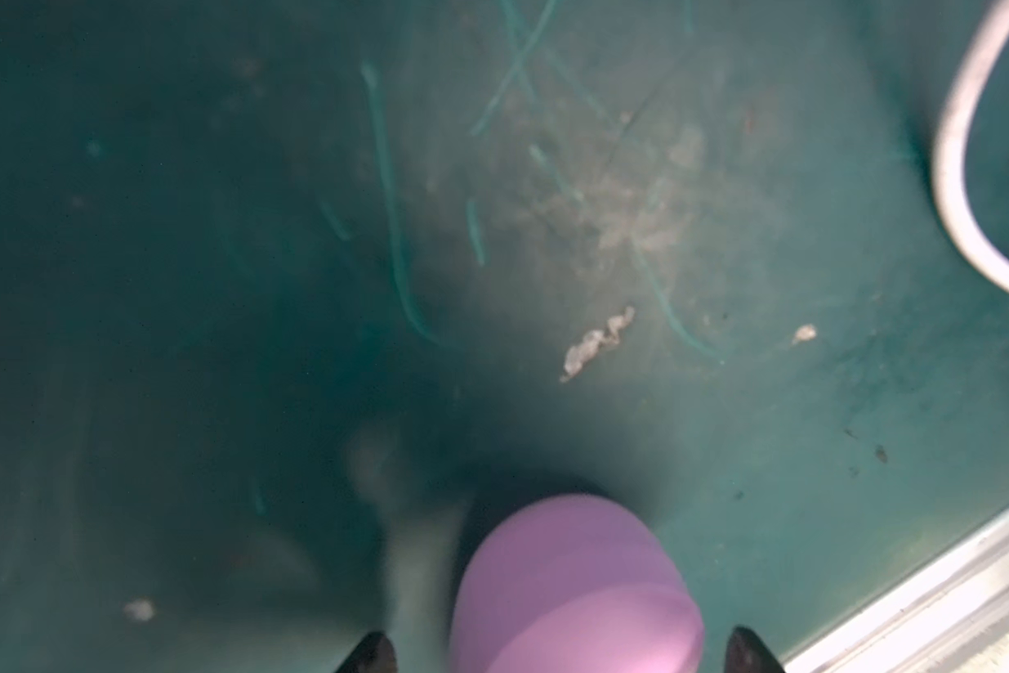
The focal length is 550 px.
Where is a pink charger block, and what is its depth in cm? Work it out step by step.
Position in the image: (578, 632)
Opposite edges: (451, 636), (703, 636)
Size in pixels = 703 - 451 = 252 px
Real size ≈ 4.1 cm
Distance = focal length × real size / size in pixels = 550 × 4.1 / 252 = 8.9 cm
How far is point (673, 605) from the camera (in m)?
0.088
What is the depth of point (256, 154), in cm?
6.3
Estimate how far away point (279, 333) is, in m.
0.073
